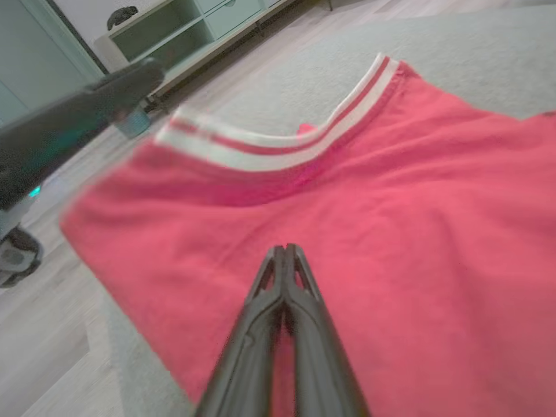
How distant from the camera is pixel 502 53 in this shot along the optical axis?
0.725ft

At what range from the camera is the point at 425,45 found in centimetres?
29.4

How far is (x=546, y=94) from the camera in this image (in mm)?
165

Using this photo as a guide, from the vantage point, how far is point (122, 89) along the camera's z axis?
149 millimetres

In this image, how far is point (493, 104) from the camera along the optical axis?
7.03 inches

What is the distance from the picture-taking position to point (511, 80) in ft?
0.620

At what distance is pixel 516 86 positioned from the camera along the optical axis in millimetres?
182

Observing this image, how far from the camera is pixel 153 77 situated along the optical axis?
0.157 m
